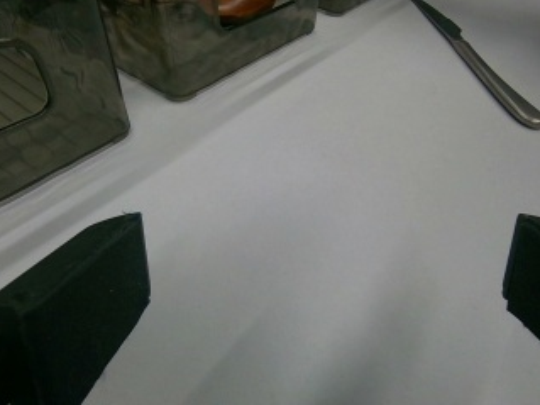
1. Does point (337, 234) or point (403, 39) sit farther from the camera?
point (403, 39)
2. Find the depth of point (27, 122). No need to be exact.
about 6 inches
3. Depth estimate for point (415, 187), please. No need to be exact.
about 7 inches
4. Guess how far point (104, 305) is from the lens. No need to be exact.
about 3 inches
